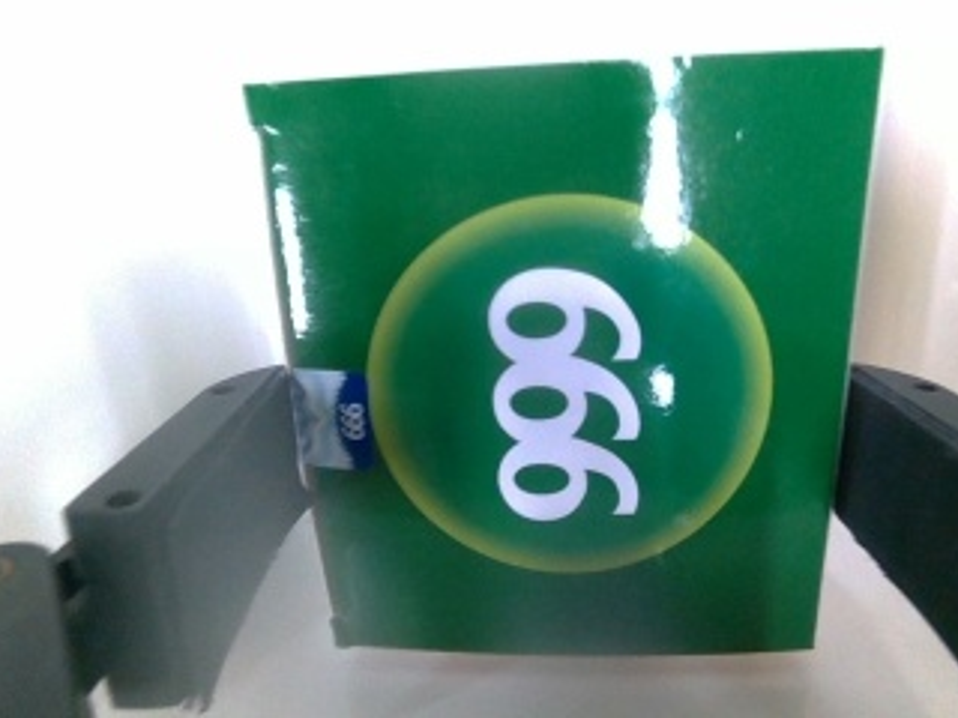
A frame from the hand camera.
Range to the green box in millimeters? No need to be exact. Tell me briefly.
The green box has a depth from the camera of 71 mm.
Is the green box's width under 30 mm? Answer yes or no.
no
